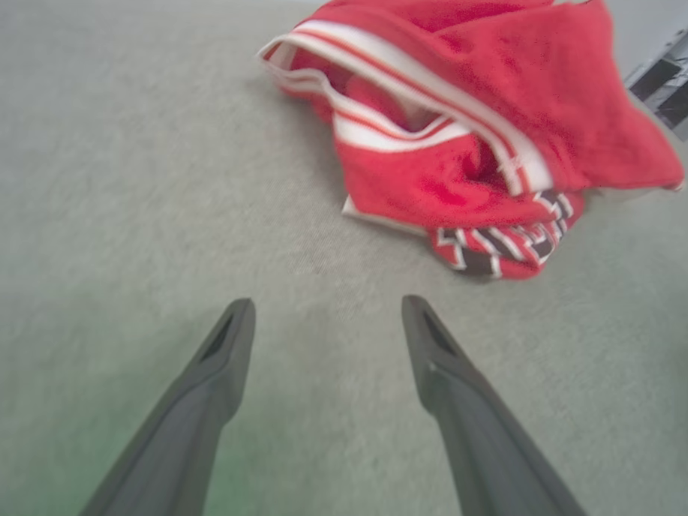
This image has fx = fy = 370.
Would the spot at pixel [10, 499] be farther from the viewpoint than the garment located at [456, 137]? no
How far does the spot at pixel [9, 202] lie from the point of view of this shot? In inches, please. roughly 5.7 in
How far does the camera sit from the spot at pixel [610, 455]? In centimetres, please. roughly 18.7 cm
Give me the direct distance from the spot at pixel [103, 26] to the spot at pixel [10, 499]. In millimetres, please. roughly 256 mm
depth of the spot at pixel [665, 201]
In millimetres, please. roughly 347 mm
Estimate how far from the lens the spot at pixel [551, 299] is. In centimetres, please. roughly 21.9 cm
